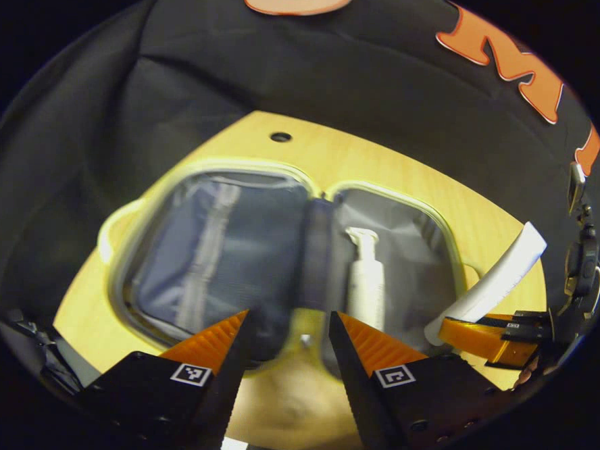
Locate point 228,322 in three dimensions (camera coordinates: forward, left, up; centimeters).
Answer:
(12.1, 4.6, -7.1)

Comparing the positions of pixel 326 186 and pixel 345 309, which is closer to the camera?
pixel 345 309

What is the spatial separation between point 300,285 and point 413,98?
0.508 meters

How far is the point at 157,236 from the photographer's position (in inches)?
10.17

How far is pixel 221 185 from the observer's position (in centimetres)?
32.5

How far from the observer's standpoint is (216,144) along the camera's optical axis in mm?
455

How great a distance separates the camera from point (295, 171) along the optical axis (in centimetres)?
33.0

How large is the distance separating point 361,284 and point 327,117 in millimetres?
517

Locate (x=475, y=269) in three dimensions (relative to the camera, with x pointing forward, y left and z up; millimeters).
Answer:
(371, -409, -115)

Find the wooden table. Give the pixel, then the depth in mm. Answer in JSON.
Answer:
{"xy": [348, 160], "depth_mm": 510}

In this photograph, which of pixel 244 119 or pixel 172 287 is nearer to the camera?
pixel 172 287

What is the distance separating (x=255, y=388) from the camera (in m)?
0.188

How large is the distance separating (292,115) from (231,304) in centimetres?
59.0

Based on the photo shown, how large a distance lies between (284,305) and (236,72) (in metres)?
0.640

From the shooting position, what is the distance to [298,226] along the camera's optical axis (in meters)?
0.283

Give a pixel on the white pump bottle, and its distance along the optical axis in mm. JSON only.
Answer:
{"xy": [365, 288], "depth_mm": 250}

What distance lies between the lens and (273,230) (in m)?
0.283

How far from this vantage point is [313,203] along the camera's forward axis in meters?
0.295
